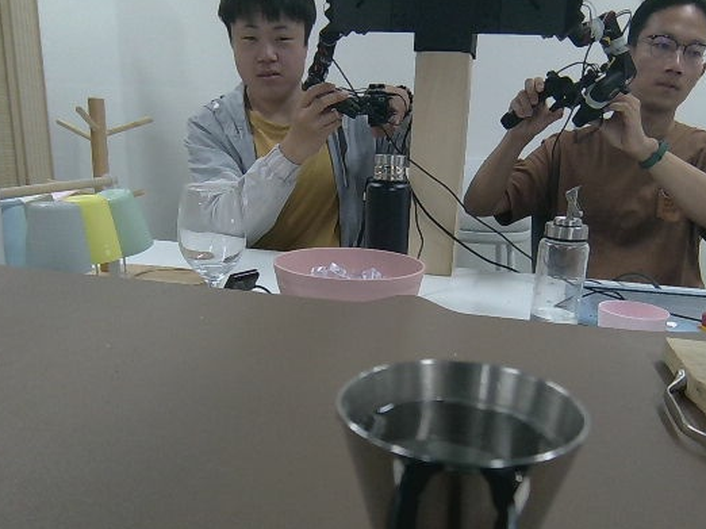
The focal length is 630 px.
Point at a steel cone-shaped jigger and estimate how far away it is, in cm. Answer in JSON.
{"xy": [463, 445], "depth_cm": 13.8}
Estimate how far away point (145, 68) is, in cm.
249.6
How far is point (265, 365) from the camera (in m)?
0.442
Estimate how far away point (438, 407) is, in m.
0.141
